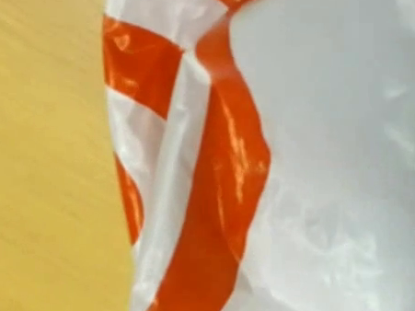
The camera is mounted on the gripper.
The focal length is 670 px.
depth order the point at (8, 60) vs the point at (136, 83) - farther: The point at (8, 60).
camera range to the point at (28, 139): 34.3 centimeters.
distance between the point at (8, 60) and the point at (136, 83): 12.5 centimeters.
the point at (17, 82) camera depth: 32.8 centimeters.
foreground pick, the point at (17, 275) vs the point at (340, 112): The point at (340, 112).
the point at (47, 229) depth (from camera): 36.8 centimeters.
